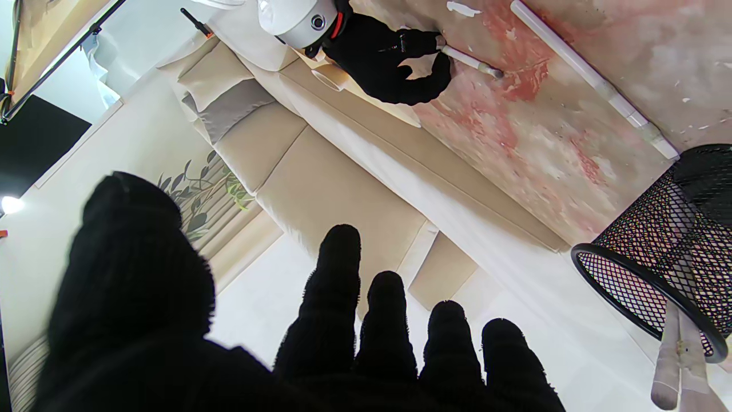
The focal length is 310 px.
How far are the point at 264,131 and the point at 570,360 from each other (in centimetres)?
78.0

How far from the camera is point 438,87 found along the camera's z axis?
369mm

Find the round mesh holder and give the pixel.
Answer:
(657,257)

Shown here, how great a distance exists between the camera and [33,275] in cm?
87.6

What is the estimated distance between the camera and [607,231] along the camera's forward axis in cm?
20.4

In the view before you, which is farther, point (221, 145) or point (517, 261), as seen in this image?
point (221, 145)

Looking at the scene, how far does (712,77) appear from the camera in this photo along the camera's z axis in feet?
0.53

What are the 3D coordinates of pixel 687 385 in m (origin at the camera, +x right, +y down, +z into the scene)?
(0.142, 0.078, 0.137)

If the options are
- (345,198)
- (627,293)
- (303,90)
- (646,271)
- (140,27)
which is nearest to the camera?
(646,271)

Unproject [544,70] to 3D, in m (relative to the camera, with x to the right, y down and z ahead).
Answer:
(0.141, -0.114, 0.253)

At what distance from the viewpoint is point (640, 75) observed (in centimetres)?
19.2

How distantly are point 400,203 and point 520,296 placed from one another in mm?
265

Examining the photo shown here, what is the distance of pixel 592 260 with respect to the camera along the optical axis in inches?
8.40

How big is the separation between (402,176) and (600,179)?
0.36 metres

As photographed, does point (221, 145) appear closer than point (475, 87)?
No

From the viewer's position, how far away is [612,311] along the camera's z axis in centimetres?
45.7

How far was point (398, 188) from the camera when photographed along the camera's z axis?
62.4cm

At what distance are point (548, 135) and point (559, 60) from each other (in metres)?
0.10
